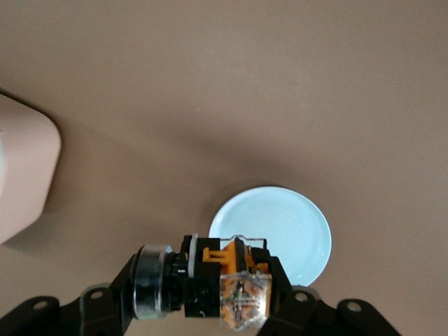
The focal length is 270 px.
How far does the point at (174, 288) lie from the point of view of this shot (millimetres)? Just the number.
123
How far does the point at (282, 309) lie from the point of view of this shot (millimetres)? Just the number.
103
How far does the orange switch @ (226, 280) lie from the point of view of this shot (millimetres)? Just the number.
119
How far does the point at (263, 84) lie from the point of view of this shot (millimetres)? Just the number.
378
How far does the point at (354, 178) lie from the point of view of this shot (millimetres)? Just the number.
397
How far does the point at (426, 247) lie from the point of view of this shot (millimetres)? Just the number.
411
